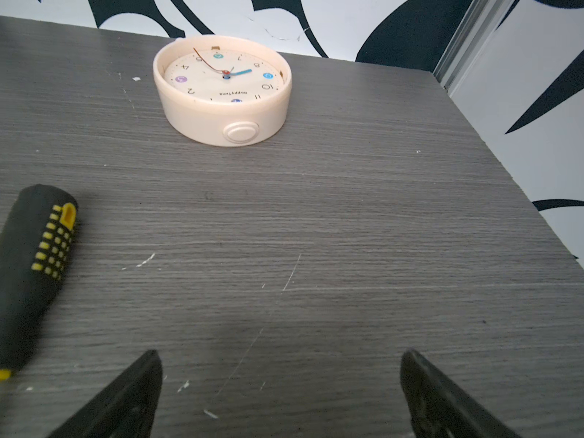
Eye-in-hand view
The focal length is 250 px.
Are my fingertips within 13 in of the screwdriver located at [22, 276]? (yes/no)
Yes
